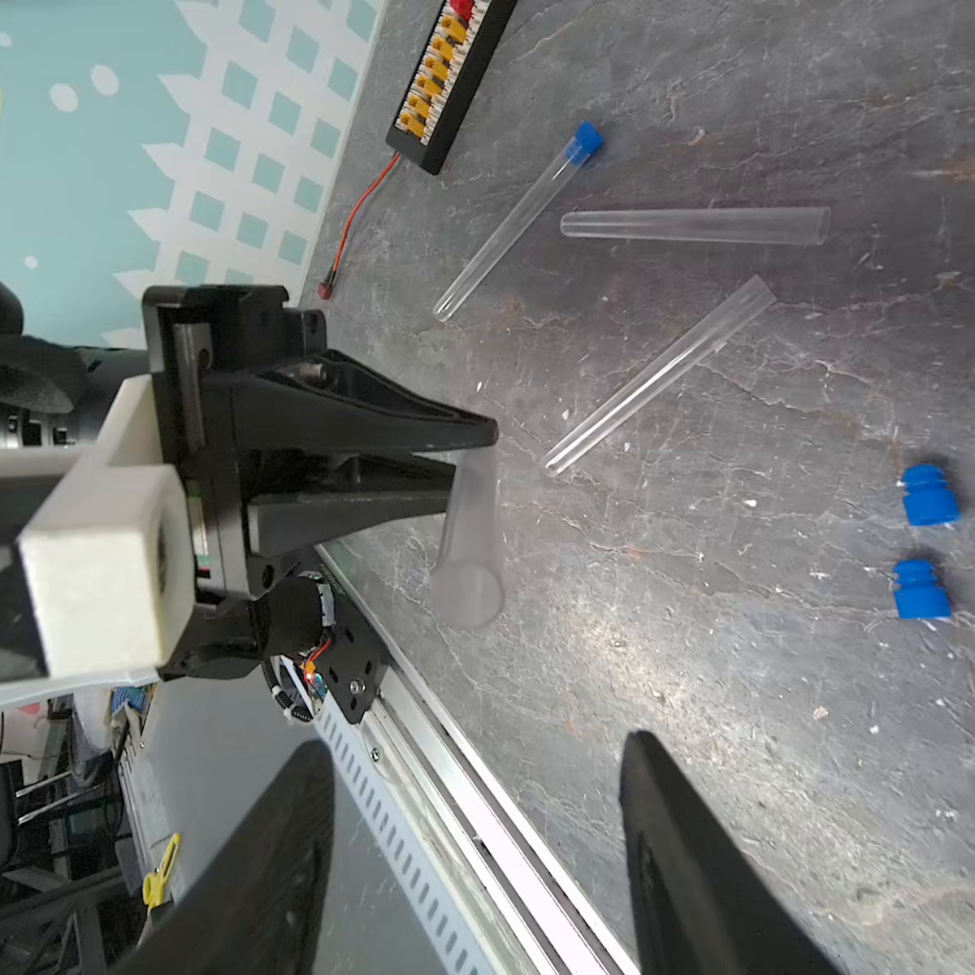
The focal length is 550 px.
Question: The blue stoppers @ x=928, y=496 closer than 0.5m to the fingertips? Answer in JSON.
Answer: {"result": true}

